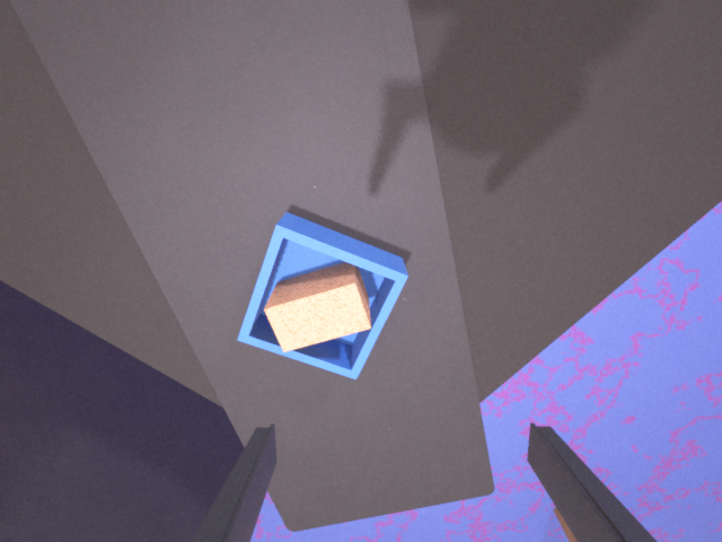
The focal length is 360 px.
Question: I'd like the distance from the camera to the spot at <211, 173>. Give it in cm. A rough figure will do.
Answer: 28 centimetres

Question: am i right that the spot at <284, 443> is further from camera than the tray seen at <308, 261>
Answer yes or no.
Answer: yes

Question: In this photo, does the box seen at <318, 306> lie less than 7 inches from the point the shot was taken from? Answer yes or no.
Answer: no

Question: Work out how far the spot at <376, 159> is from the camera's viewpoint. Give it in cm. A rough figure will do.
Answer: 28 centimetres

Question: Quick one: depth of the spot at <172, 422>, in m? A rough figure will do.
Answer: 0.69 metres

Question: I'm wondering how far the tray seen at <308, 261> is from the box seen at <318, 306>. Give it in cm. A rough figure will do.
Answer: 6 centimetres

